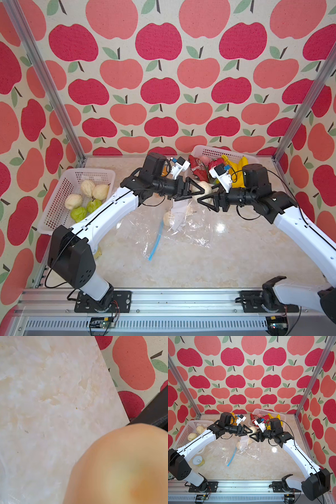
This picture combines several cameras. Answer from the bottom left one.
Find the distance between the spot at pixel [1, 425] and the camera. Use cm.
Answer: 37.1 centimeters from the camera.
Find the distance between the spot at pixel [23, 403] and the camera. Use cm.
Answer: 40.6 centimeters from the camera.
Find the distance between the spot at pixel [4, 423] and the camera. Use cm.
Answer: 37.6 centimeters from the camera.
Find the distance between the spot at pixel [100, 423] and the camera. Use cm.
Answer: 57.1 centimeters from the camera.
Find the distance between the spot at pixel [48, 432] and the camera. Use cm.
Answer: 43.7 centimeters from the camera.
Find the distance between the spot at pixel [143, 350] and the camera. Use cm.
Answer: 61.0 centimeters from the camera.
